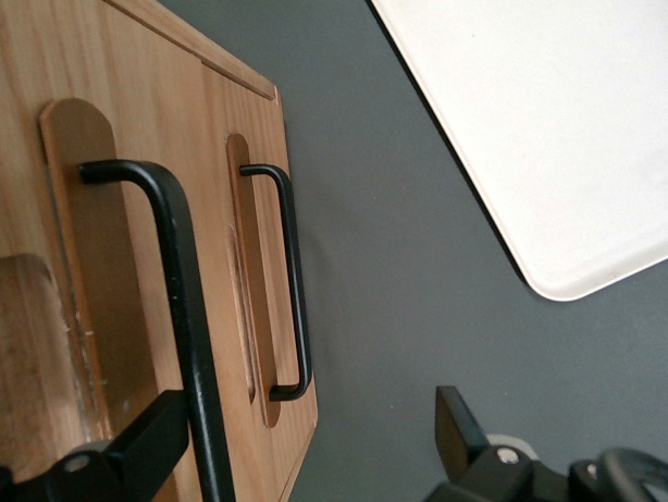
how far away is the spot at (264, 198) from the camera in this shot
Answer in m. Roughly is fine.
0.31 meters
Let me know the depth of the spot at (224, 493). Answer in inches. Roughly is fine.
6 inches
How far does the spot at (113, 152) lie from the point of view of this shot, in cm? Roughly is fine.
15 centimeters
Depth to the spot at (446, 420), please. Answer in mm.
119 millimeters
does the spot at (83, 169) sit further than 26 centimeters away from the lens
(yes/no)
no
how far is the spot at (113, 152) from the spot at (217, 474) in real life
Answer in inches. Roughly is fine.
5 inches
